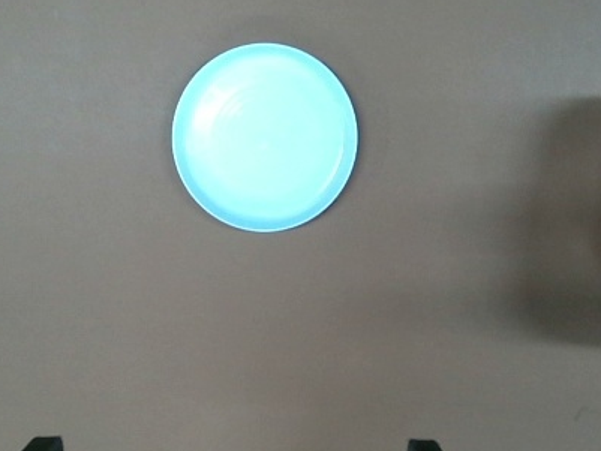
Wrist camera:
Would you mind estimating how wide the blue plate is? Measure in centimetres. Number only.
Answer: 18.5
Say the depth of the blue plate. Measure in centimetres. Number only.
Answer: 58.5
